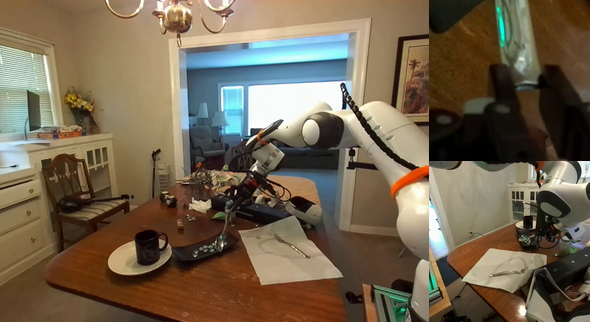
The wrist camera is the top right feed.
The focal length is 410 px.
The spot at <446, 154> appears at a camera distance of 11.3 cm.
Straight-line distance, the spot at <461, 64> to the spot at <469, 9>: 4.8 cm.
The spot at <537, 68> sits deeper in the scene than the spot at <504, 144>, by 6.1 cm.
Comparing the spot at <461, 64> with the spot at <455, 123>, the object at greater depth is the spot at <461, 64>.
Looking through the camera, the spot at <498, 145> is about 10.4 cm away.
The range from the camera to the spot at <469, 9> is 27.3 cm.
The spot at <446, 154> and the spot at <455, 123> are 1.0 cm apart.
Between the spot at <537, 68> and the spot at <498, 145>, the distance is 6.6 cm.
